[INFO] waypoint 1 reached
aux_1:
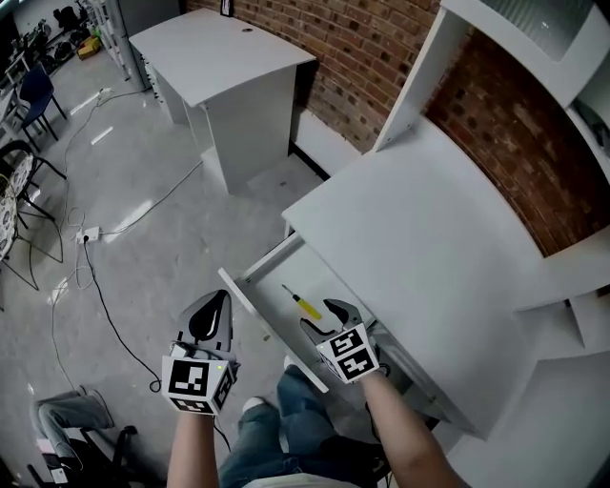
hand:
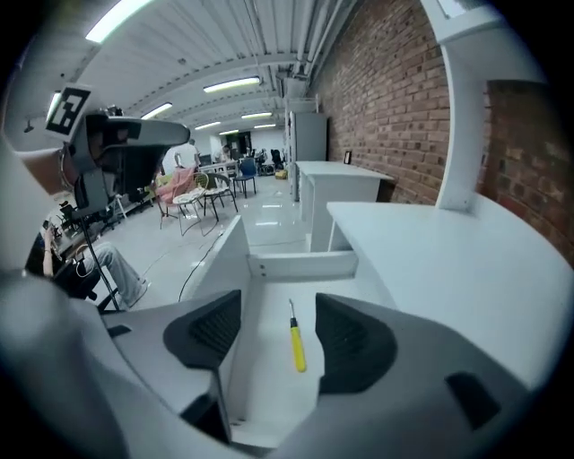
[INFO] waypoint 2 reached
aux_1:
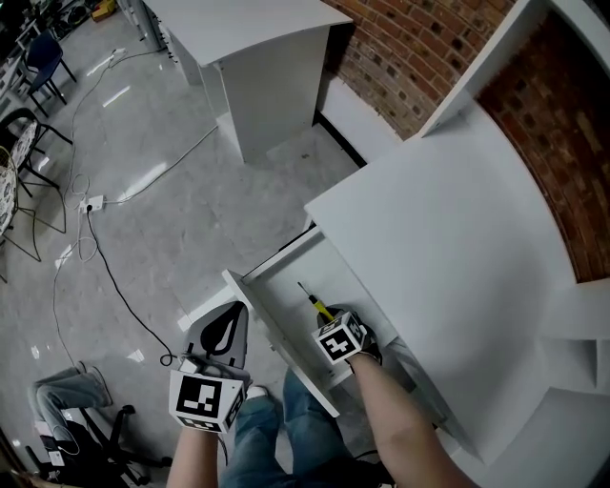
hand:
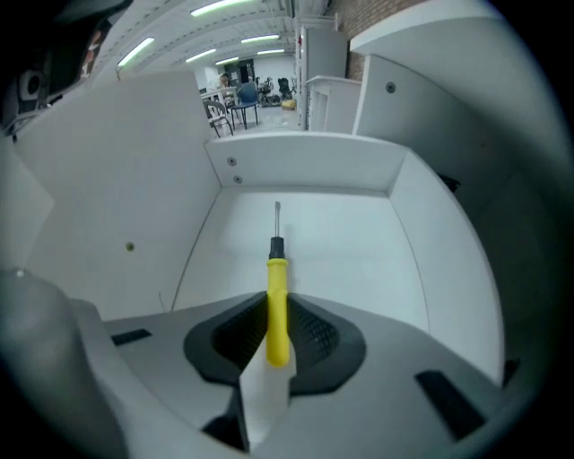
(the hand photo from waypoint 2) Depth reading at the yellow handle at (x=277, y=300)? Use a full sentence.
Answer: The depth of the yellow handle at (x=277, y=300) is 11 centimetres.
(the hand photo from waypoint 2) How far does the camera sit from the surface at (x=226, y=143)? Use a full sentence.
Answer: The distance between the lens and the surface at (x=226, y=143) is 15 centimetres.
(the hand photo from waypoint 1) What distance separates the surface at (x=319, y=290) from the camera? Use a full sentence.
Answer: The range from the camera to the surface at (x=319, y=290) is 30 centimetres.
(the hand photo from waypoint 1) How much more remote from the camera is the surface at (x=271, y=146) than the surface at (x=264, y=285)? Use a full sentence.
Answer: The depth of the surface at (x=271, y=146) exceeds that of the surface at (x=264, y=285) by 392 centimetres.
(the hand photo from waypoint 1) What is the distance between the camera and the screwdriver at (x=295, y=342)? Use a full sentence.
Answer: By my estimate, the screwdriver at (x=295, y=342) is 21 centimetres from the camera.
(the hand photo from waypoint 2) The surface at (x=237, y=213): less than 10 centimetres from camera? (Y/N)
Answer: N
